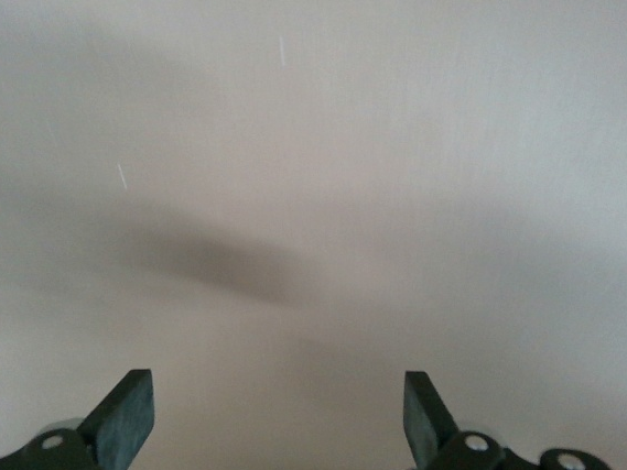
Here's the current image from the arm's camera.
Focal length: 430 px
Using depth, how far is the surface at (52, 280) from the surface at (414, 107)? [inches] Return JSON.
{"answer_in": 7.8}
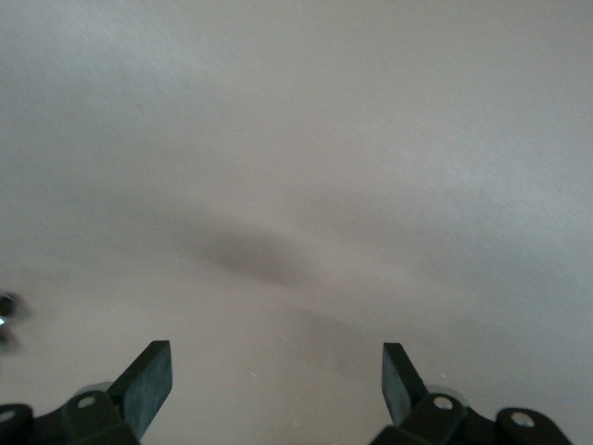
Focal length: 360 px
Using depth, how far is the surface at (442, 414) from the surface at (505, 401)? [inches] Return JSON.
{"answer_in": 8.1}
